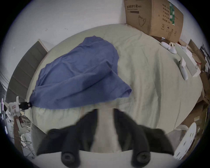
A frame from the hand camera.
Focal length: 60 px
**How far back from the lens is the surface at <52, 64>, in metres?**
~0.339 m

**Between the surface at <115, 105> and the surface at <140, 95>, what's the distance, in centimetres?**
~7.6 cm

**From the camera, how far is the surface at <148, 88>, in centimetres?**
~15.8 cm

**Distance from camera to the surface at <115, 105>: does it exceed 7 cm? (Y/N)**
Y

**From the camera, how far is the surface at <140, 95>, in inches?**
~6.1 in

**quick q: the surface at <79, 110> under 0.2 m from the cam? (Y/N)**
Y

